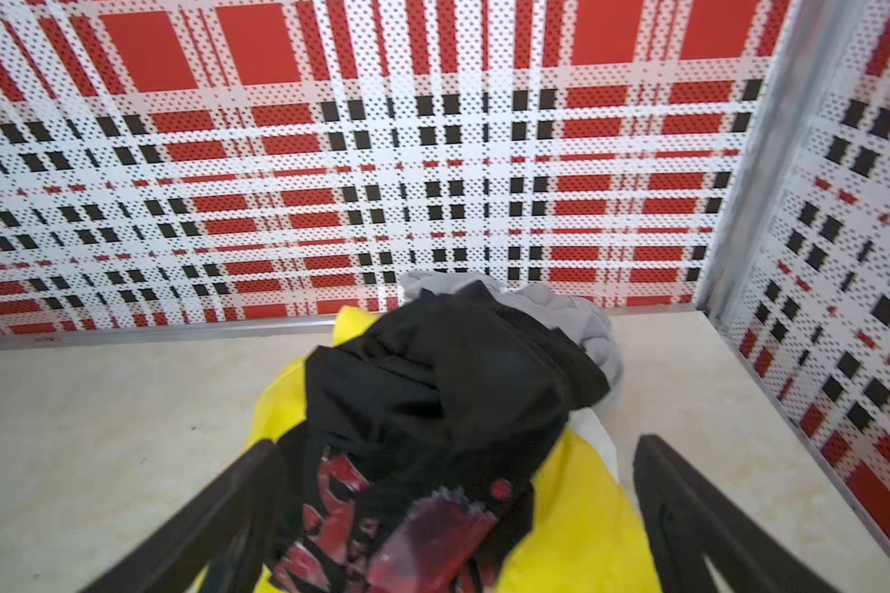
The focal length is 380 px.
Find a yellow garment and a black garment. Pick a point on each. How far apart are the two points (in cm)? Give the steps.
Yellow garment: at (585, 549), depth ≈ 23.8 cm
Black garment: at (475, 358), depth ≈ 20.4 cm
Difference in the image plane ≈ 14.0 cm
Depth difference = 23.8 − 20.4 = 3.4 cm
Distance = √(difference in the image plane² + depth difference²) = √(14.0² + 3.4²) = 14.4 cm
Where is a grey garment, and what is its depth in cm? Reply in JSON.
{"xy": [570, 314], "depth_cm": 45.2}
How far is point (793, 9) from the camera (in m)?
0.38
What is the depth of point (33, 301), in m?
0.57
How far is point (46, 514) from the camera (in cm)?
36.0
